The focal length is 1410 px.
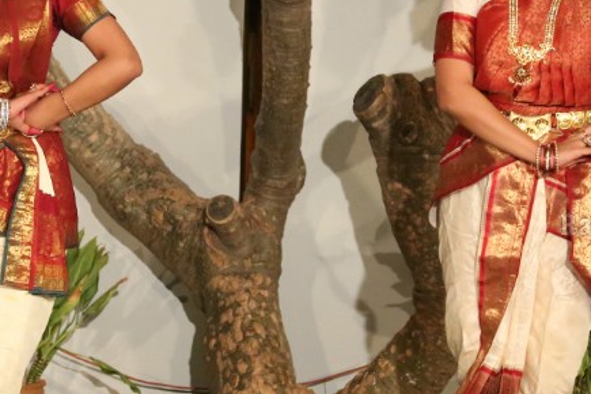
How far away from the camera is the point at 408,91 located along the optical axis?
4.02 m

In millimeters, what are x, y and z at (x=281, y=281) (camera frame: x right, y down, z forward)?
(-46, 283, 4719)

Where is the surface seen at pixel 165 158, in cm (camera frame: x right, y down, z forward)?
(-44, -13, 471)

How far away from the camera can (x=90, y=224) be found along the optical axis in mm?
4681

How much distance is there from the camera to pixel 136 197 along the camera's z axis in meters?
4.34

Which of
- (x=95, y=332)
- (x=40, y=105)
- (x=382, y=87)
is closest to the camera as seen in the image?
(x=40, y=105)

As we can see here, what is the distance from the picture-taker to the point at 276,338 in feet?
13.7

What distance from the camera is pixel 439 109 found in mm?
3837

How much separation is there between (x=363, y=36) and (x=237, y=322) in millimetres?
1137

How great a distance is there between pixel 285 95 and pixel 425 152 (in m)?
0.43

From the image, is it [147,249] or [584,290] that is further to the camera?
[147,249]

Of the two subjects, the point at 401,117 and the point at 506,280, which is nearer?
the point at 506,280

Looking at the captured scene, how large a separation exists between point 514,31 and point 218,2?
1.52m

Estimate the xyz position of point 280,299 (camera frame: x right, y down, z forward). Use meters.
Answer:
(-0.05, 0.34, 4.74)

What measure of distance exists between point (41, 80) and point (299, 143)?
980 mm

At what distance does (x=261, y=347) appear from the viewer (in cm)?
414

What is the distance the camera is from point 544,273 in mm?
3404

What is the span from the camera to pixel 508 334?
340cm

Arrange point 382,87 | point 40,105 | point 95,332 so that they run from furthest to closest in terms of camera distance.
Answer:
point 95,332 → point 382,87 → point 40,105

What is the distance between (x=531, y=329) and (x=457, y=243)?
270mm

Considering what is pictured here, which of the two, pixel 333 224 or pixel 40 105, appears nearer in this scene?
pixel 40 105

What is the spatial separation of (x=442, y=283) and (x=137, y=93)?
1.29 m

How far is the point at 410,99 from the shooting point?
401cm
